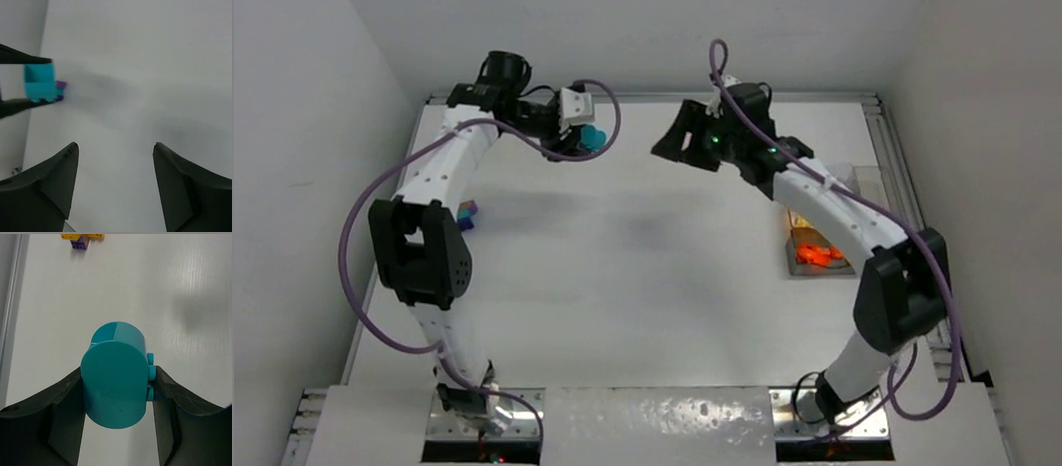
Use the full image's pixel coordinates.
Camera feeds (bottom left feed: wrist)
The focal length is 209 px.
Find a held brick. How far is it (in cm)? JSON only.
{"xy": [116, 382], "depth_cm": 11.6}
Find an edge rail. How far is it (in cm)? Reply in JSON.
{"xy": [11, 308], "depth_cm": 46.2}
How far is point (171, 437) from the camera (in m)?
0.078
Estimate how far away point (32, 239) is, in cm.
45.0
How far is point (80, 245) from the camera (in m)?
0.402
